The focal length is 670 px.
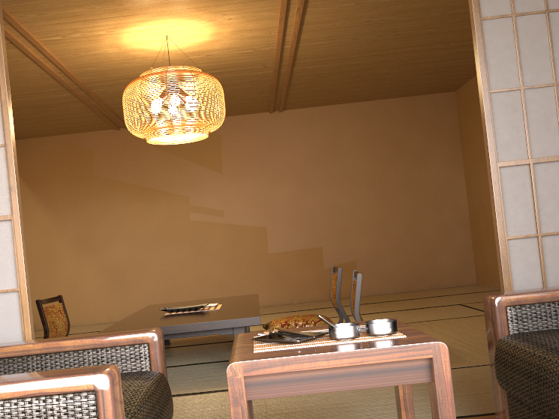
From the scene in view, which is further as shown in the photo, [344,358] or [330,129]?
[330,129]

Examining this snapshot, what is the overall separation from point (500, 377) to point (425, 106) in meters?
6.94

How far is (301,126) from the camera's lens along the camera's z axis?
8688 mm

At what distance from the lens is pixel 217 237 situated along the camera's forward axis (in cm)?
856

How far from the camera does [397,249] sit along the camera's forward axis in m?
8.64

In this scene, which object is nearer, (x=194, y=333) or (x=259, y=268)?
(x=194, y=333)

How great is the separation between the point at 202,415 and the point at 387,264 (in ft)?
19.0

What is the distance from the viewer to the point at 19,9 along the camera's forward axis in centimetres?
435

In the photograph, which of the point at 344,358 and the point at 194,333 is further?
the point at 194,333

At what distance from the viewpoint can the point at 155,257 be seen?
852 centimetres

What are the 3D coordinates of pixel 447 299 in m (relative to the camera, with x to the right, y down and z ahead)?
(1.80, 0.97, 7.25)

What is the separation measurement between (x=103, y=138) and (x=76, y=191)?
2.55ft

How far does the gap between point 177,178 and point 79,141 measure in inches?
54.1

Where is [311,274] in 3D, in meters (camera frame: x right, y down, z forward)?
(0.41, 0.84, 8.58)

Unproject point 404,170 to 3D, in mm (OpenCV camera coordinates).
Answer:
(1596, -497, 8700)

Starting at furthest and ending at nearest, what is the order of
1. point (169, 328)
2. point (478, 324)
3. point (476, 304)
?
point (476, 304)
point (478, 324)
point (169, 328)

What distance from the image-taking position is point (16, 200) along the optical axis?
2.63 m

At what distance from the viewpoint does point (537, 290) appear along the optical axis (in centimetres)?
230

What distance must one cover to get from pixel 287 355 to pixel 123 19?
378 cm

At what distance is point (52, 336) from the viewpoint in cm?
522

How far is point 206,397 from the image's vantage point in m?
3.51

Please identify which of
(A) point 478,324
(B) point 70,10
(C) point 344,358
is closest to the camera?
(C) point 344,358

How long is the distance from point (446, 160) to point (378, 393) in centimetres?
593
